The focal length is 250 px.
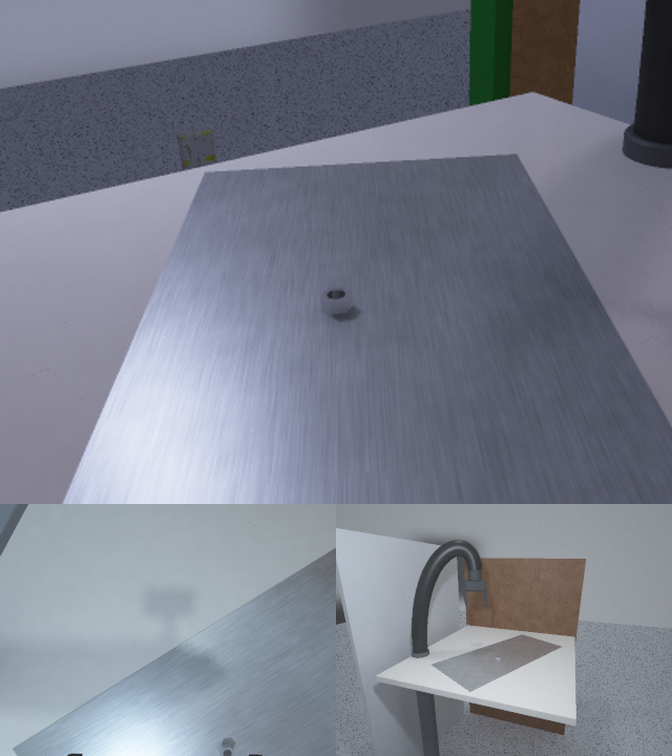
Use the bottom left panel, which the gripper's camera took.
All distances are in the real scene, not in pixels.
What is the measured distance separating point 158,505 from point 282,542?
7.38 inches

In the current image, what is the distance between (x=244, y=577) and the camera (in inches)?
14.45

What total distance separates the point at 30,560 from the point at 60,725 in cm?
24.8

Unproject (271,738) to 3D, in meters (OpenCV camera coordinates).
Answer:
(0.159, 0.167, 0.386)

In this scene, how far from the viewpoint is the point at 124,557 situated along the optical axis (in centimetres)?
36.3

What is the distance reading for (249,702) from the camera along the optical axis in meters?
0.381

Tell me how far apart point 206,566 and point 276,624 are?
5.36 inches

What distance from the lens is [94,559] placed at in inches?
14.26

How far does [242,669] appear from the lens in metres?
0.377

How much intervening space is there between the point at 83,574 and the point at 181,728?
27.3cm

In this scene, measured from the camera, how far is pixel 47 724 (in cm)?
38.0

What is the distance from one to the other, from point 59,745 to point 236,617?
1.088 feet

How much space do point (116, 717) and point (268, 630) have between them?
264 mm

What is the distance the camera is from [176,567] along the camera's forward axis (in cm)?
36.5

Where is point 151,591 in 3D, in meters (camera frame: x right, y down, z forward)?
(-0.024, -0.057, 0.367)

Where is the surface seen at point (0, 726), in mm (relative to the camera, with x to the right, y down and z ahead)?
(-254, 147, 380)

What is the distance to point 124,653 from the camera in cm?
37.3

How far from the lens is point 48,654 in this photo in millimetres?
372
